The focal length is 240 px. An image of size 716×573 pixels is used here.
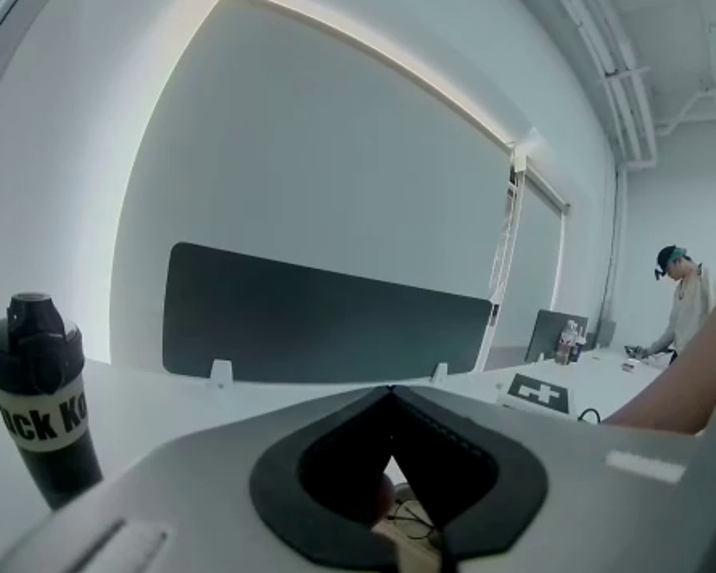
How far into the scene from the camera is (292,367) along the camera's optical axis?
1.560ft

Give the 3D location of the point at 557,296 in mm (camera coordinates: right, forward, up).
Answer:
(1368, 1345, -90)

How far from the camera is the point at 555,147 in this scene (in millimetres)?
865

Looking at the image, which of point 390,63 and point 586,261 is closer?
point 390,63

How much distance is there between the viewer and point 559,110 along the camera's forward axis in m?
0.87

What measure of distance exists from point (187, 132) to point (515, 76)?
1.19 metres

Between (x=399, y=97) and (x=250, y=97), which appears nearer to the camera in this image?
(x=250, y=97)

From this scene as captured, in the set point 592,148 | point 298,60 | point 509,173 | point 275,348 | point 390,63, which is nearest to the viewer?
point 275,348

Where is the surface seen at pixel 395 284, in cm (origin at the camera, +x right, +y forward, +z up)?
(8.1, 52.7, 0.5)

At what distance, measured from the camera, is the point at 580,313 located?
121.8 cm

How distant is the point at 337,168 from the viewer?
0.62 meters

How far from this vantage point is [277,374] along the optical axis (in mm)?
466

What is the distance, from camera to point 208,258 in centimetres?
38.4

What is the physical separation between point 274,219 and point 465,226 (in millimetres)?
676

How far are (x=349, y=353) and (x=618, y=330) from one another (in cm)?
292.7

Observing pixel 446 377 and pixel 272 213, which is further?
pixel 446 377

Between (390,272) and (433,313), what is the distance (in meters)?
0.21

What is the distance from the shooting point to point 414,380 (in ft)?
2.00

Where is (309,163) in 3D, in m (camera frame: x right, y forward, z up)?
(-0.132, 0.588, 0.316)

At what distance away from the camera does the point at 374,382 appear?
56.0 cm

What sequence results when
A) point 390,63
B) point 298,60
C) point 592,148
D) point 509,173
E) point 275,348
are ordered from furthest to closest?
point 592,148, point 509,173, point 390,63, point 298,60, point 275,348

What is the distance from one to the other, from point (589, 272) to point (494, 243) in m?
1.07

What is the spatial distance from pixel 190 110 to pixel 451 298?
0.80m
